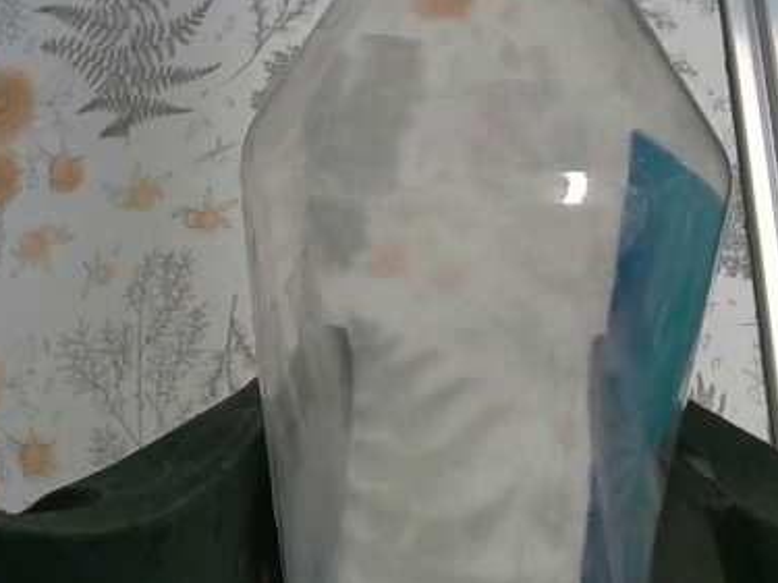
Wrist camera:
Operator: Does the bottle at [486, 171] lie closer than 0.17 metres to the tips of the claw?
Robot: Yes
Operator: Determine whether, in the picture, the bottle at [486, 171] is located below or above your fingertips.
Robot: Above
